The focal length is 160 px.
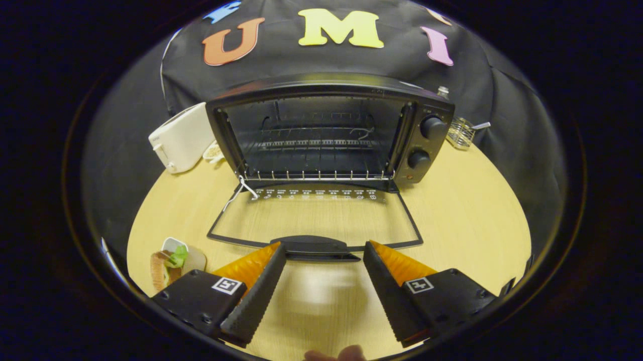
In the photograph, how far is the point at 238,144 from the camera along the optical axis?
0.772ft

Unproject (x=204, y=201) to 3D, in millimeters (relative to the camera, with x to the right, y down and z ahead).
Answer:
(-277, 50, 290)

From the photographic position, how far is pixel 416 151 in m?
0.213

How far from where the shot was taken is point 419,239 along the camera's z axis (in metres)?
0.210

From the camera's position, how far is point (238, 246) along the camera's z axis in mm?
222

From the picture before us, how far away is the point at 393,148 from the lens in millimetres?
221

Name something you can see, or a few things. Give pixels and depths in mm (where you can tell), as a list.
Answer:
- wire basket (461, 133)
- round wooden table (462, 215): 236 mm
- wire rack (316, 173)
- door handle (314, 245)
- white toaster (181, 138)
- black toaster oven (326, 130)

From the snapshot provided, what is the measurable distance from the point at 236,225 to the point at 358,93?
30.1cm

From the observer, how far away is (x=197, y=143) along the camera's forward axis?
33.6 centimetres

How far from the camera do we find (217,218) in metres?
0.260

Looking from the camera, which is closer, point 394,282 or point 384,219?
point 394,282

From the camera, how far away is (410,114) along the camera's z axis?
166 mm

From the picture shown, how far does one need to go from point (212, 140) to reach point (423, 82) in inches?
35.78

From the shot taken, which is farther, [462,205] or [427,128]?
[462,205]

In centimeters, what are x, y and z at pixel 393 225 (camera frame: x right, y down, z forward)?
(11.0, 8.0, 24.1)

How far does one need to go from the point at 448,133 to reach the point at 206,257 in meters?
0.761

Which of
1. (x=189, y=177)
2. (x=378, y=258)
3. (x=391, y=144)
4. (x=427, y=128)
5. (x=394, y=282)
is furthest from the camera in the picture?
(x=189, y=177)

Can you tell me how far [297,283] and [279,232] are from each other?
0.100m
